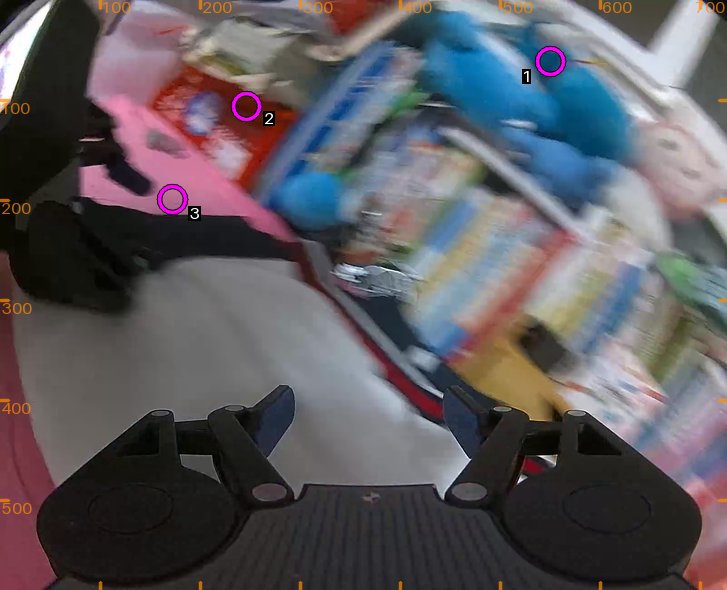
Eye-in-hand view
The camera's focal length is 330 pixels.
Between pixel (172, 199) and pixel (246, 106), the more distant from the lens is pixel (246, 106).
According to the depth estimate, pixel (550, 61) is 29.3 centimeters from the camera.
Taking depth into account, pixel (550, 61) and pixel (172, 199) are 47.2 centimeters apart.
